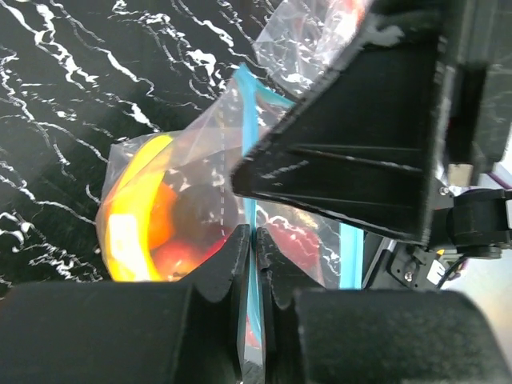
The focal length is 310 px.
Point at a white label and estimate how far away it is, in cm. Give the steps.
Location: (436, 272)
Edge pixels: (431, 282), (441, 263)
Apparent size = sqrt((441 - 431)^2 + (282 - 263)^2) = 21 px
Actual size ≈ 3.7 cm
Depth = focal length * actual size / apparent size = 310 * 3.7 / 21 = 54.6 cm
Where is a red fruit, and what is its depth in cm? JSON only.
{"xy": [177, 258], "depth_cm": 30.9}
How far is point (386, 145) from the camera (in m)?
0.101
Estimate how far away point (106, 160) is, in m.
0.362
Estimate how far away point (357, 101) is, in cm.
9.8
